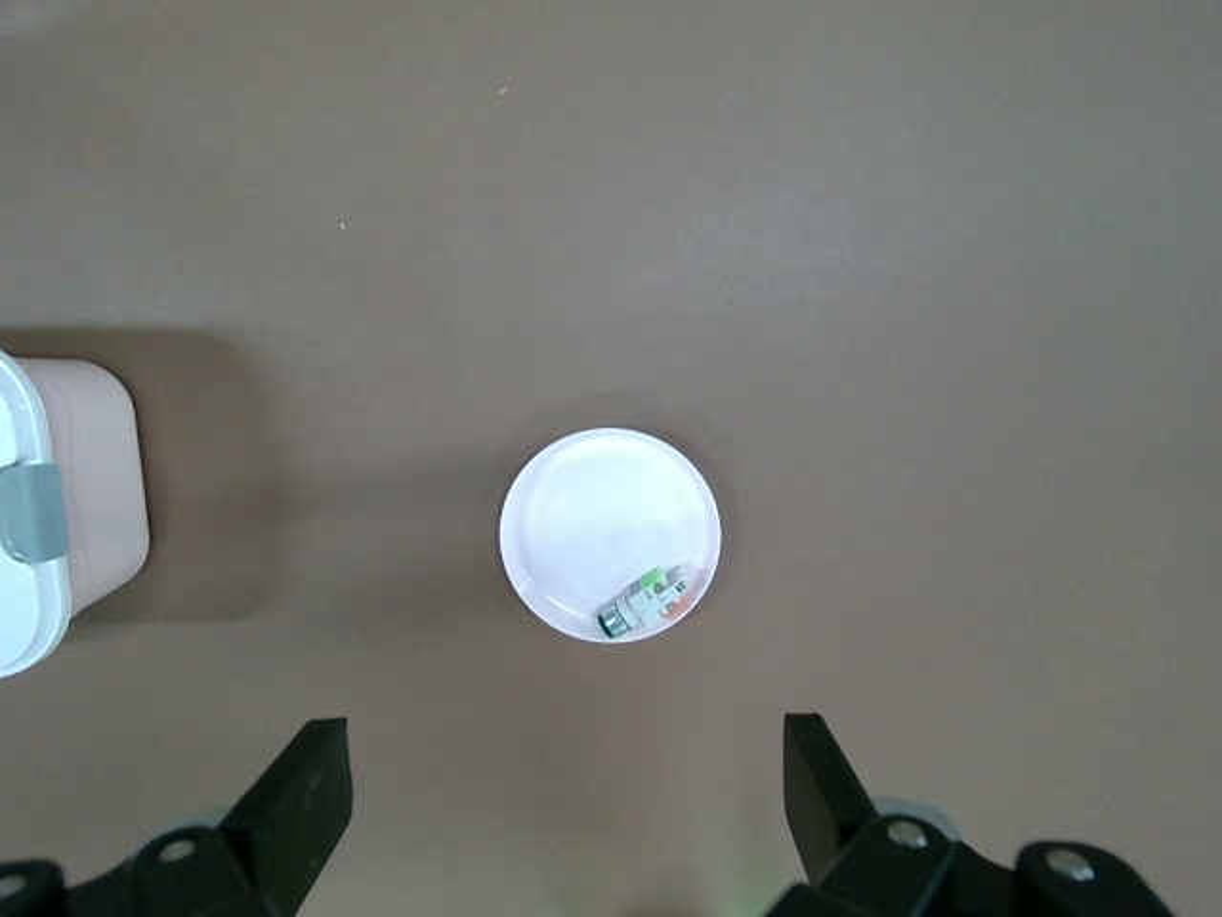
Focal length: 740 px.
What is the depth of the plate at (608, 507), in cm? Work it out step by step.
Physical size ~ 18.4 cm
Edge pixels: (501, 535), (720, 535)
Size in the image = 720 - 501 = 219 px
Depth = focal length * physical size / size in the image = 740 * 18.4 / 219 = 62.2 cm
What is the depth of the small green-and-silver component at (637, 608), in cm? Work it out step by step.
Physical size ~ 8.8 cm
Edge pixels: (605, 633), (688, 569)
Size in the image = sqrt((688 - 605)**2 + (633 - 569)**2) = 105 px
Depth = focal length * physical size / size in the image = 740 * 8.8 / 105 = 62.0 cm
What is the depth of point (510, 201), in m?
0.592
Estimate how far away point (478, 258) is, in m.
0.600
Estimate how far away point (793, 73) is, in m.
0.570
